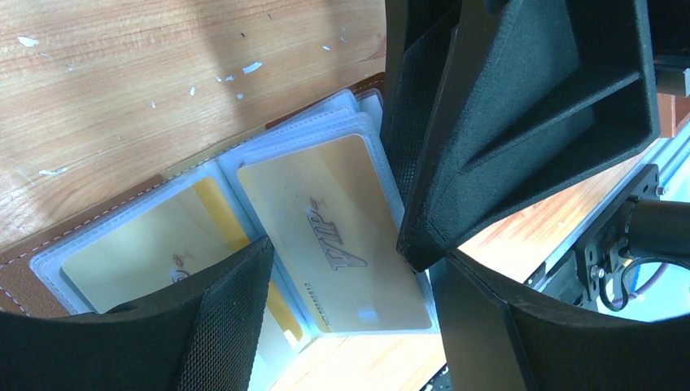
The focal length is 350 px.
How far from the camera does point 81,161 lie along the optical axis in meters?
0.117

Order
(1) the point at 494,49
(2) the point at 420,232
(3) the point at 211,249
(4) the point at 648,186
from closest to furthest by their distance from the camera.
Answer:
(1) the point at 494,49 → (2) the point at 420,232 → (3) the point at 211,249 → (4) the point at 648,186

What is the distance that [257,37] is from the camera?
0.146m

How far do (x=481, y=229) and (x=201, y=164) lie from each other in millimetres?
104

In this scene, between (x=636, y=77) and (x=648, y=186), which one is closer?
(x=636, y=77)

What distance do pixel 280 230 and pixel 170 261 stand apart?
4.0 centimetres

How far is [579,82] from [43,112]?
16.0cm

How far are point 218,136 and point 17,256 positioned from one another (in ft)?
0.245

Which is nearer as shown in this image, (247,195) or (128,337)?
(128,337)

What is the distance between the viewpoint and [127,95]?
122mm

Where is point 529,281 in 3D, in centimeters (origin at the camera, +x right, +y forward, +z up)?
(14.9, 29.1, -6.9)

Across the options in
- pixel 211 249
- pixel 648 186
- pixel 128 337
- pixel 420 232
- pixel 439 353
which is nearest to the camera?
pixel 128 337

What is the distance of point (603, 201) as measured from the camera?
36.0 centimetres

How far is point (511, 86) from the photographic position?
92 mm

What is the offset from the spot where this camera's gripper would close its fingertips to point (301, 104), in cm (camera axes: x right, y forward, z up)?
(-2.2, 1.1, 6.1)

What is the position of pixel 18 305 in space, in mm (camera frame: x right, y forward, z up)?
(-106, 110, -34)

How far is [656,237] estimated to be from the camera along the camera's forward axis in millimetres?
338

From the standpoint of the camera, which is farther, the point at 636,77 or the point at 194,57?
the point at 194,57

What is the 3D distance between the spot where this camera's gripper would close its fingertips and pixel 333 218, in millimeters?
26

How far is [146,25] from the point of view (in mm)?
124

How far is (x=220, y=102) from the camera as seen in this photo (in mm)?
140

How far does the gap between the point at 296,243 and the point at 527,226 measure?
0.215 m

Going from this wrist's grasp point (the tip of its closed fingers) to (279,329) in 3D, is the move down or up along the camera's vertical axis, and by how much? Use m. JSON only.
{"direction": "down", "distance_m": 0.038}

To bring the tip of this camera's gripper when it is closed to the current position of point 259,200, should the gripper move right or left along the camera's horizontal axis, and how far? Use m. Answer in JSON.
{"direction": "left", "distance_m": 0.035}

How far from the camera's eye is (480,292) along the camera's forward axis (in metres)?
0.086

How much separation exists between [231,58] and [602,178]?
0.370 metres

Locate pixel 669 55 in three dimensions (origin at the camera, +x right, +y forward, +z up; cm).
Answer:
(8.6, 9.4, 3.9)
